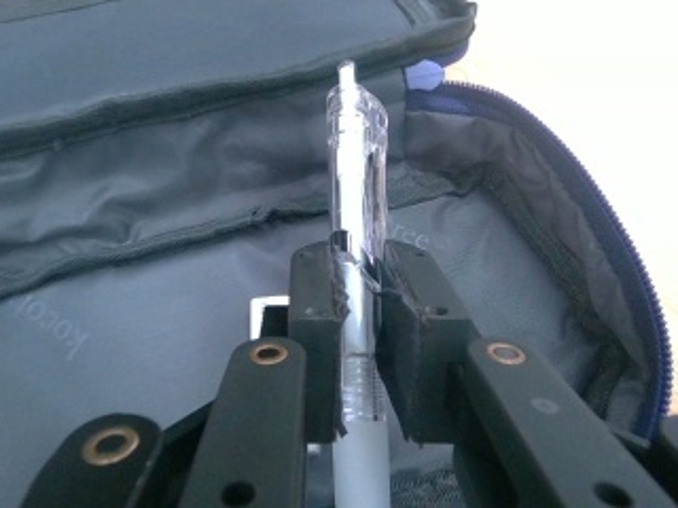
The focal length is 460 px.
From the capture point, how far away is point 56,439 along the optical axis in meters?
0.118

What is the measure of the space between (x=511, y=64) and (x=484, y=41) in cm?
1.7

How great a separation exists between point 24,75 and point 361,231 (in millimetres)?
129

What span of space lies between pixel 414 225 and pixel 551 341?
0.182ft

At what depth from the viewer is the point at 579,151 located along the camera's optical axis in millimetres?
192

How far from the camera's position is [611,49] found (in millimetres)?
221

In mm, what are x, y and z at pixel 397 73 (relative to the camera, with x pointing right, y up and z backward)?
(19, 59, -150)

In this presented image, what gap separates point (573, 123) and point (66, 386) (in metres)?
0.211

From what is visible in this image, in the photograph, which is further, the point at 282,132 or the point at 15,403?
the point at 282,132

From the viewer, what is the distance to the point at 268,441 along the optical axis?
55 millimetres

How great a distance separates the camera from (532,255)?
15.5 cm

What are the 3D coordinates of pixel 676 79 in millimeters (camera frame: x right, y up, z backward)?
(154, 80, -216)

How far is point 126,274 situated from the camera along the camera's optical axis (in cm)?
14.1

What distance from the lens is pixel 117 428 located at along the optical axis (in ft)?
0.187

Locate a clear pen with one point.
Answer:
(357,170)

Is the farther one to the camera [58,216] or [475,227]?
[475,227]

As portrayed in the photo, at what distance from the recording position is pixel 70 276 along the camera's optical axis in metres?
0.138

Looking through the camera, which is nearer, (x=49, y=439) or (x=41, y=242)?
(x=49, y=439)
